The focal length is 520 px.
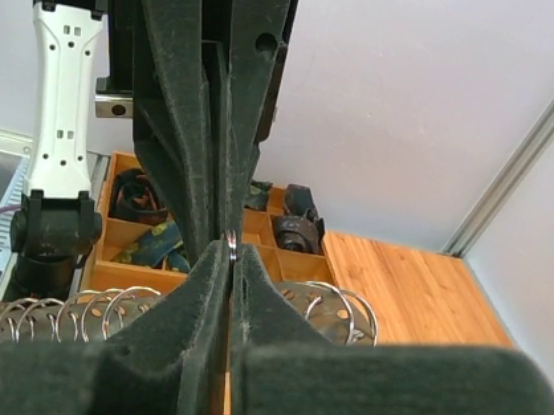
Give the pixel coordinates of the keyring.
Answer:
[329,312]

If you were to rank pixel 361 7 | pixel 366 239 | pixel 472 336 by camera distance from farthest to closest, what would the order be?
pixel 366 239 > pixel 472 336 > pixel 361 7

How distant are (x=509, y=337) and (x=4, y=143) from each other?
2.965 ft

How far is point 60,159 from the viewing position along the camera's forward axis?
0.517 metres

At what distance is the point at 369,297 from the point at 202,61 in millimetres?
722

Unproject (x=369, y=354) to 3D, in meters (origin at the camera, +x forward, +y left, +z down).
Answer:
(0.034, -0.006, 0.010)

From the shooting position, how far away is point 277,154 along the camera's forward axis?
3.008 feet

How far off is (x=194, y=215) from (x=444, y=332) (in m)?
0.777

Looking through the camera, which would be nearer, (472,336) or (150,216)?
(150,216)

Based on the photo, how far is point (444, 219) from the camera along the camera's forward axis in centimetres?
106.5

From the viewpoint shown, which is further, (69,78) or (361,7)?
(361,7)

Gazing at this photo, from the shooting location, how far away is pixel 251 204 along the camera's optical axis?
0.833m

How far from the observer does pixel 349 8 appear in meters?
0.780

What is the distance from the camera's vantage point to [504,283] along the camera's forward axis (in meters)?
0.979

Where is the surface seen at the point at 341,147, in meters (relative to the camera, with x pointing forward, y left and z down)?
(0.929, -0.114, -0.108)

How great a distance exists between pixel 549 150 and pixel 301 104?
1.522 feet

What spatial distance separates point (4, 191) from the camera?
72.6 cm

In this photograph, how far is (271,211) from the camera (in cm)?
87.6
